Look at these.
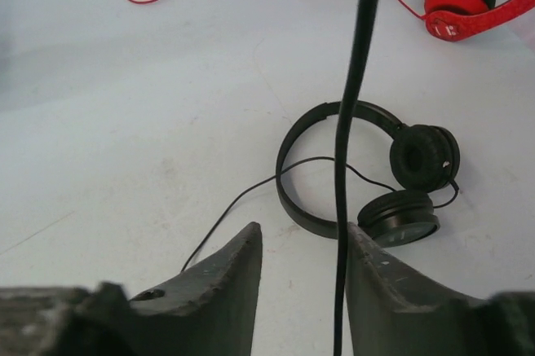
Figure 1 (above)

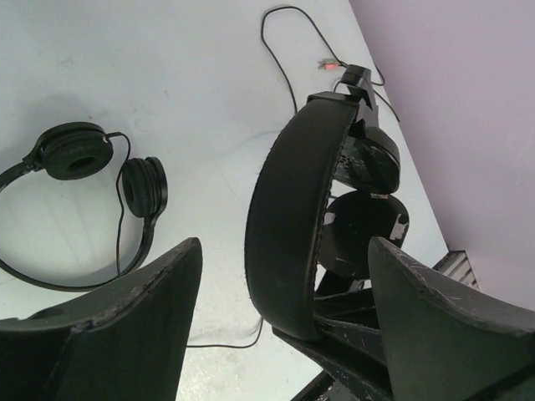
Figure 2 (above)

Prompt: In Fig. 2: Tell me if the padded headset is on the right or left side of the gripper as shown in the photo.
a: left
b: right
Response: a: left

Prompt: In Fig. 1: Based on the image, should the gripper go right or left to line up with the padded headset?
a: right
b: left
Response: a: right

